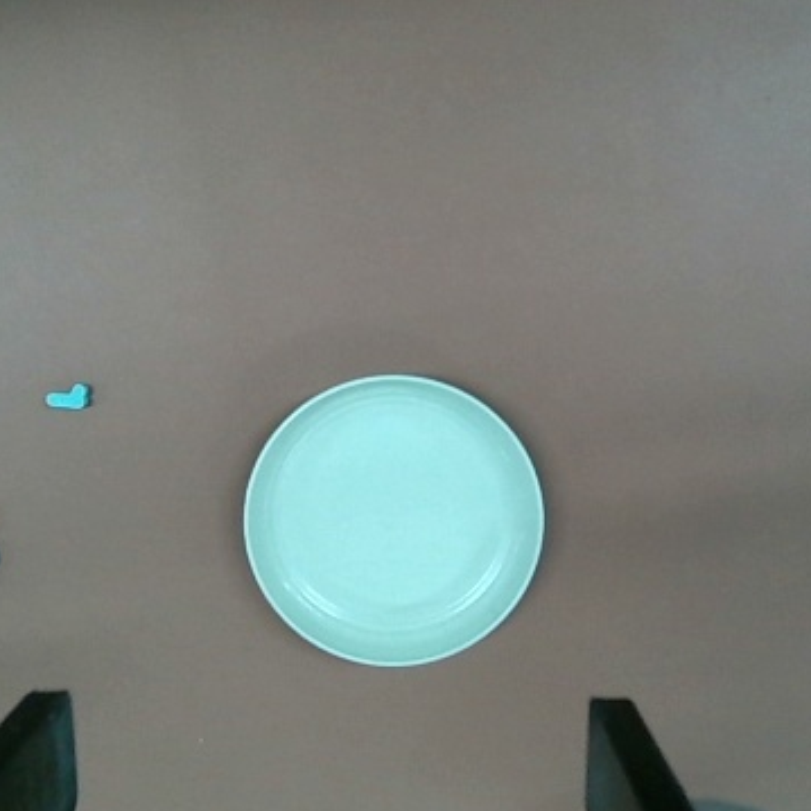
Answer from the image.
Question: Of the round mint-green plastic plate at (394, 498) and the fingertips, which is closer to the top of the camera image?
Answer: The round mint-green plastic plate at (394, 498) is nearer the top of the camera image than the fingertips.

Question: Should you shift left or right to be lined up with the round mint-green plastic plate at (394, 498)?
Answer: My answer: right.

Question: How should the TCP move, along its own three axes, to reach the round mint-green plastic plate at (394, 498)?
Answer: It's 1.3 cm right, 5.8 cm down and 42.9 cm forward in the gripper's frame.

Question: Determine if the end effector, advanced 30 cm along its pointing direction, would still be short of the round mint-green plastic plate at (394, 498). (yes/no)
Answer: yes

